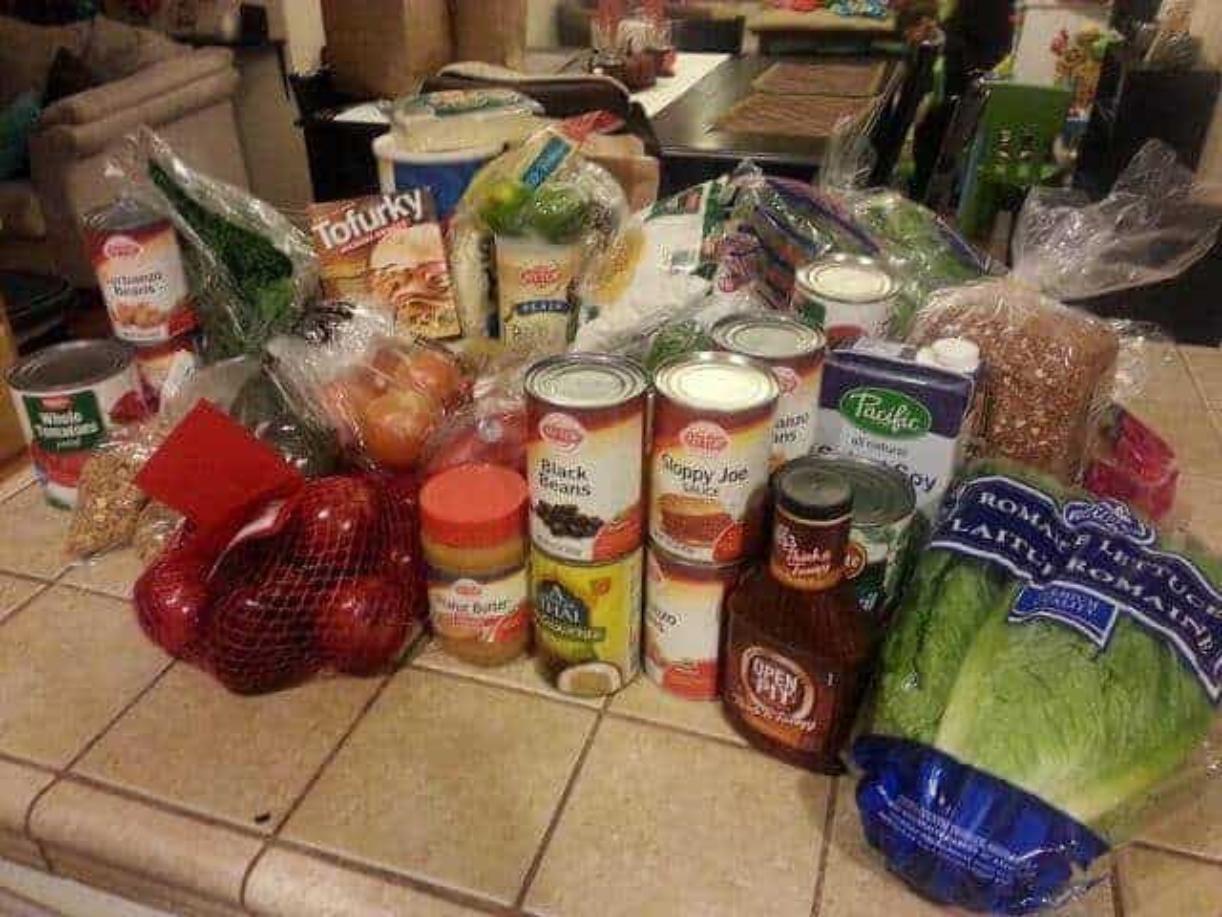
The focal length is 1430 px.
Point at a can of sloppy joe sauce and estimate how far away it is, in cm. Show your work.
Position in the image: (711, 455)
Endpoints: (703, 562), (718, 354)
Size in pixels = √((718 − 703)² + (562 − 354)²) = 209 px
Real size ≈ 11.9 cm
Depth = focal length × real size ÷ size in pixels = 1430 × 11.9 ÷ 209 = 81.4 cm
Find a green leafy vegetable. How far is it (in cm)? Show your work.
Position in the image: (1039, 692)
Endpoints: (898, 623), (1184, 761)
Size in pixels = √((1184 − 898)² + (761 − 623)²) = 318 px
Real size ≈ 17.1 cm
Depth = focal length × real size ÷ size in pixels = 1430 × 17.1 ÷ 318 = 76.9 cm
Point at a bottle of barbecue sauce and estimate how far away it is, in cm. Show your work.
Position in the image: (799, 627)
Endpoints: (791, 761), (810, 463)
Size in pixels = √((810 − 791)² + (761 − 463)²) = 299 px
Real size ≈ 16.8 cm
Depth = focal length × real size ÷ size in pixels = 1430 × 16.8 ÷ 299 = 80.3 cm
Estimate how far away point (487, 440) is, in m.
0.96
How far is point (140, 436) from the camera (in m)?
1.04
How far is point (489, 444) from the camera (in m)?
0.96
